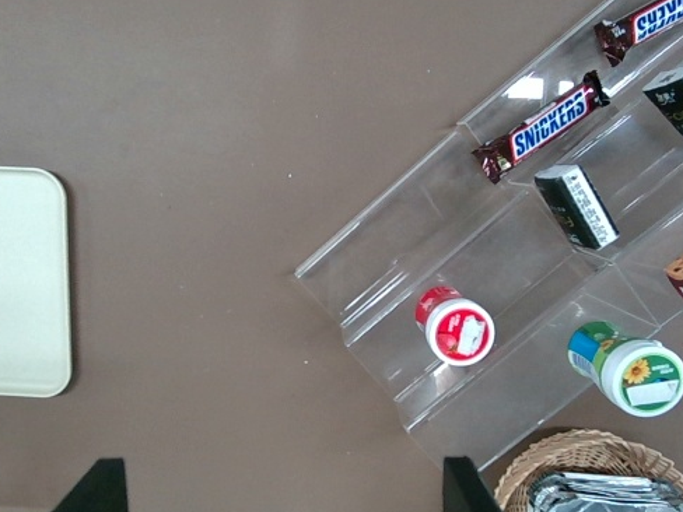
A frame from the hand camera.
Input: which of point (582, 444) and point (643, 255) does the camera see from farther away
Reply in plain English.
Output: point (582, 444)
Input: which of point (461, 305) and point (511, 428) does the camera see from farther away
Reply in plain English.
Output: point (511, 428)
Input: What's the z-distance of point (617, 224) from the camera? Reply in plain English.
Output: 588mm, roughly.
